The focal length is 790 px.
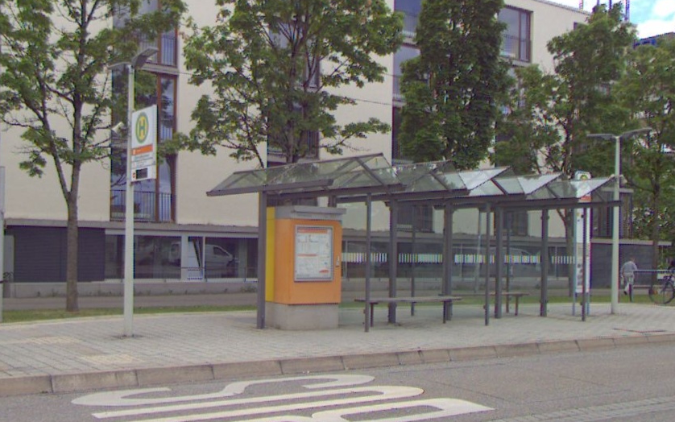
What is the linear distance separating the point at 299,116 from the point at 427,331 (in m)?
10.9

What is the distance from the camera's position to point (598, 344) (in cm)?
1371

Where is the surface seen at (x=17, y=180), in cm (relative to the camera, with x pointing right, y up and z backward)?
(-1025, 98, -2429)

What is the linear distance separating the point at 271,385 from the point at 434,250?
7.94 metres

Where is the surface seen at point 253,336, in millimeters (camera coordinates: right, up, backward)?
(-1235, -1762, -11482)

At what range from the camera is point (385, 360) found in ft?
35.8

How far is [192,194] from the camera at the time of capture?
28.5m

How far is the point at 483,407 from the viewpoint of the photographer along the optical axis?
8.33 m

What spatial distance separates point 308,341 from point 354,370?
4.74ft

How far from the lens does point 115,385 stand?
8.07 m

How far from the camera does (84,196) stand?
25.8 metres

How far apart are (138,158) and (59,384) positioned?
162 inches

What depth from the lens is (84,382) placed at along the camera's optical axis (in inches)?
321

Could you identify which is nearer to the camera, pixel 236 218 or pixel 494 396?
pixel 494 396

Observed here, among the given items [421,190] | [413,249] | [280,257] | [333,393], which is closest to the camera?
[333,393]

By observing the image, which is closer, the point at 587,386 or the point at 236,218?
the point at 587,386

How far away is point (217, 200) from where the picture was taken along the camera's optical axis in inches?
1150

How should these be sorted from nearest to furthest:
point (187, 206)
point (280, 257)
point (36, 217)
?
point (280, 257)
point (36, 217)
point (187, 206)

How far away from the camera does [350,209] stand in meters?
33.4

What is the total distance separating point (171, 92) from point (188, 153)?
2.21 metres

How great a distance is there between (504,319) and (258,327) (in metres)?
5.09

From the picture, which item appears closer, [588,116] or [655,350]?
[655,350]

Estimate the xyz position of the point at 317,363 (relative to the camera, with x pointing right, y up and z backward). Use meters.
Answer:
(-0.27, -1.89, -10.26)
